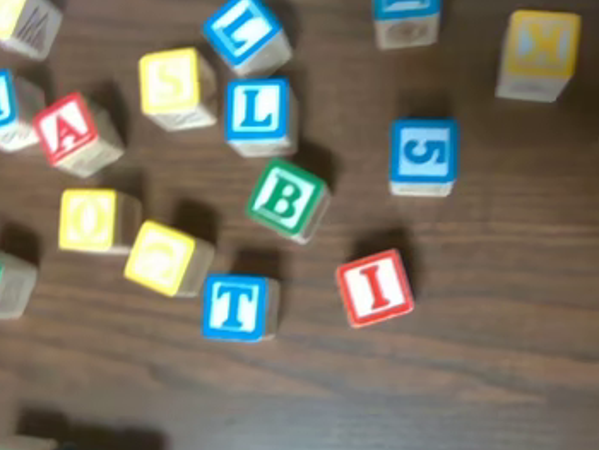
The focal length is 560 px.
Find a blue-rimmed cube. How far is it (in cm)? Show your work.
Location: (243, 31)
Edge pixels: (223, 8), (275, 69)
Size in pixels = √((275 - 223)² + (69 - 8)²) = 80 px
True size ≈ 3.8 cm
Depth = focal length · true size / size in pixels = 560 · 3.8 / 80 = 26.6 cm
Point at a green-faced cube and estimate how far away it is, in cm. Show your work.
Location: (290, 201)
Edge pixels: (257, 184), (321, 217)
Size in pixels = √((321 - 257)² + (217 - 184)²) = 72 px
True size ≈ 3.5 cm
Depth = focal length · true size / size in pixels = 560 · 3.5 / 72 = 27.2 cm
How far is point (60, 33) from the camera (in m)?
0.323
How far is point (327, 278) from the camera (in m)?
0.291
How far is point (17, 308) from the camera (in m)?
0.312
